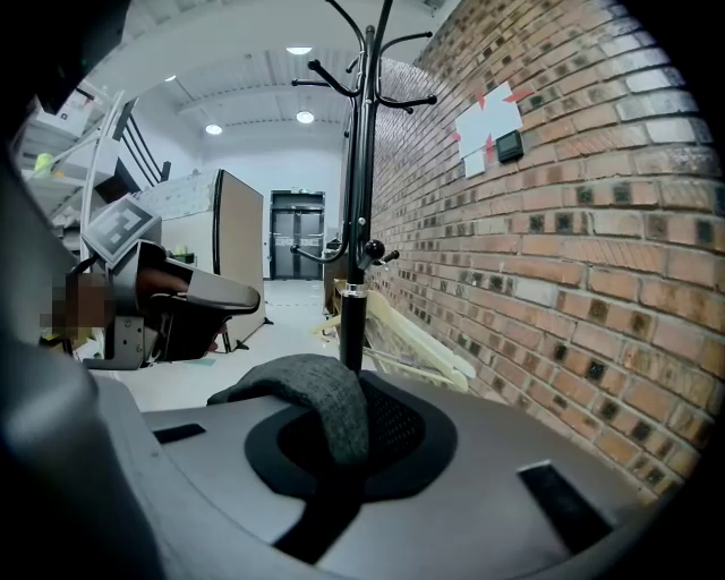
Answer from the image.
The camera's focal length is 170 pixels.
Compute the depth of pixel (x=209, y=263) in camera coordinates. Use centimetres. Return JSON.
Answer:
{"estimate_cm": 118.0}
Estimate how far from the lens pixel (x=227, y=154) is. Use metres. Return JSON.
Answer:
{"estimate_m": 3.481}
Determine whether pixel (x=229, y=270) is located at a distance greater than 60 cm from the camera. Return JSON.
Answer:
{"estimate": true}
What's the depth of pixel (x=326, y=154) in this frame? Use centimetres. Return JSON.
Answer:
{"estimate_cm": 427.2}
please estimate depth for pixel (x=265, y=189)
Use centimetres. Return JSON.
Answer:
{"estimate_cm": 410.5}
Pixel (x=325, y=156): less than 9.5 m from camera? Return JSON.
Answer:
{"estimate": true}
